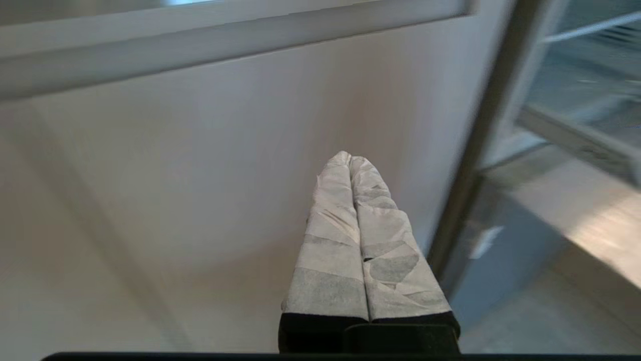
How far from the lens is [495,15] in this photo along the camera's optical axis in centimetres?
41.7

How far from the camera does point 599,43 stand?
0.571 m

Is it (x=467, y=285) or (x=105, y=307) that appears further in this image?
(x=467, y=285)

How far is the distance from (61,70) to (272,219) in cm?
28.0

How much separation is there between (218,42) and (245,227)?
0.783 ft

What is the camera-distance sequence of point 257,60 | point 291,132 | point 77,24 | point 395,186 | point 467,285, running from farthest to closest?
point 467,285 → point 395,186 → point 291,132 → point 257,60 → point 77,24

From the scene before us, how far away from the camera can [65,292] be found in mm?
380

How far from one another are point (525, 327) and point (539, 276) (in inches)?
7.52

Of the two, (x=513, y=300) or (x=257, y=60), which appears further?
(x=513, y=300)

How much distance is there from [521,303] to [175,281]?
129.6 cm

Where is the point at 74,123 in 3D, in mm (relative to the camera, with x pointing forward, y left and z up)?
(279, 201, 48)

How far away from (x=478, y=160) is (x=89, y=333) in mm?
669

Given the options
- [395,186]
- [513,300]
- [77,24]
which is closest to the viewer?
[77,24]

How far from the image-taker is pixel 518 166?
62.1 centimetres

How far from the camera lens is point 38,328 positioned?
397mm

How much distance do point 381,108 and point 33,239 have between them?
402 millimetres

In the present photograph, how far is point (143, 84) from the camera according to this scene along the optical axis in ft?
0.932

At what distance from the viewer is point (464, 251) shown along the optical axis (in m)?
0.730

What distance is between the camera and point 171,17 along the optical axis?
26.4 centimetres

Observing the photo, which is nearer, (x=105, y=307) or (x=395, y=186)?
(x=105, y=307)

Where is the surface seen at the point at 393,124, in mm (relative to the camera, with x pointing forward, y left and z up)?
(456, -108, 79)

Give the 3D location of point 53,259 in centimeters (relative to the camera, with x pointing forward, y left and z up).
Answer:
(34.8, 27.2, -8.2)

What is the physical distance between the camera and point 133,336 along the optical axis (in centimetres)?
48.4
